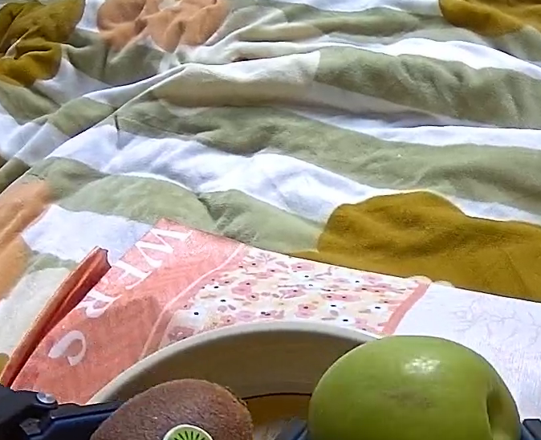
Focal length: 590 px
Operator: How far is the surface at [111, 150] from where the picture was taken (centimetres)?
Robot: 78.9 centimetres.
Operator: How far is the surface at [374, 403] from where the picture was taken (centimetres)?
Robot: 11.4 centimetres.
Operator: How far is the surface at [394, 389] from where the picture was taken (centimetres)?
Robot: 11.4 centimetres.
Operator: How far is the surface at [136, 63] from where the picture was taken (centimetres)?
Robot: 88.0 centimetres.
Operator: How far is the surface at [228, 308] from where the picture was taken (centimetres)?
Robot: 29.1 centimetres.
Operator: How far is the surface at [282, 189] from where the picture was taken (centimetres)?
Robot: 62.6 centimetres.
